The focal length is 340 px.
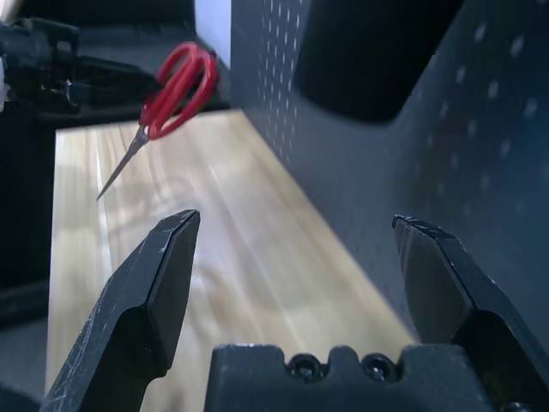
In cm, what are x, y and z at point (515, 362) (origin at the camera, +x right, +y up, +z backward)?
(5.1, -3.3, -6.9)

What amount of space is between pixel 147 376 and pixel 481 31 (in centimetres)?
23.7

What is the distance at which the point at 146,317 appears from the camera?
8.1cm

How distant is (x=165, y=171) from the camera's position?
1.464 ft

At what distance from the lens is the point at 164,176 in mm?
438

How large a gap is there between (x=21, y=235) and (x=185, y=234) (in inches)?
36.94

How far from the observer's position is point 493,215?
0.21 m

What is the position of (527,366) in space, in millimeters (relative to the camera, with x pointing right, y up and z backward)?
(51, -32, -67)

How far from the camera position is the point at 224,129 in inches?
21.20

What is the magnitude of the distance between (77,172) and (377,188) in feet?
1.19

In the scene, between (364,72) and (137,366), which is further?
(364,72)

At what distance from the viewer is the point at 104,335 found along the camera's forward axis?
0.07 meters

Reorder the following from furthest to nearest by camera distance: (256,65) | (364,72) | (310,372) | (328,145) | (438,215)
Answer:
(256,65) → (328,145) → (438,215) → (364,72) → (310,372)

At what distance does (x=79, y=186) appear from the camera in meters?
0.41

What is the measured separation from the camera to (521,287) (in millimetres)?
205

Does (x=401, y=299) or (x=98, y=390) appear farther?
(x=401, y=299)

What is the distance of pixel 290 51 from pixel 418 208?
23.8 centimetres

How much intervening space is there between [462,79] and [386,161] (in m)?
0.09

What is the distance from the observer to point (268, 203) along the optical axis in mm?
416

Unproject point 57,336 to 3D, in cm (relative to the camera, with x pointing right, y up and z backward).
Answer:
(-17.1, -10.7, -27.3)

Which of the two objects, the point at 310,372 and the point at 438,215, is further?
the point at 438,215

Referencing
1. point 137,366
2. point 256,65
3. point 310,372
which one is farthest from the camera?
point 256,65

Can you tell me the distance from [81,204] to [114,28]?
1.16m
